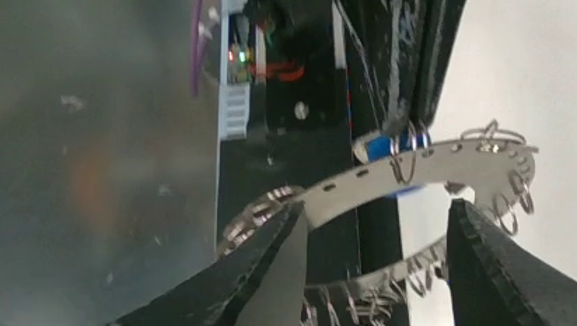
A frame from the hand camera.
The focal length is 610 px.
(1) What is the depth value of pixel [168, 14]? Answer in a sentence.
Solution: Relative to the camera, pixel [168, 14] sits at a depth of 675 mm.
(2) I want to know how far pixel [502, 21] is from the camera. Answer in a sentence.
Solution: The camera sees pixel [502, 21] at a depth of 603 mm.
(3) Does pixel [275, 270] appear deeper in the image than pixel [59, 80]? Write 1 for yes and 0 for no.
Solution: 0
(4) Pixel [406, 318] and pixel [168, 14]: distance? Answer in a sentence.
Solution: From pixel [406, 318] to pixel [168, 14] it is 407 mm.
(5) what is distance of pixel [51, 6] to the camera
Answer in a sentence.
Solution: Along the camera's viewing axis, pixel [51, 6] is 707 mm out.
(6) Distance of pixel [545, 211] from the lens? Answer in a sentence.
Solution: The photo places pixel [545, 211] at a depth of 520 mm.
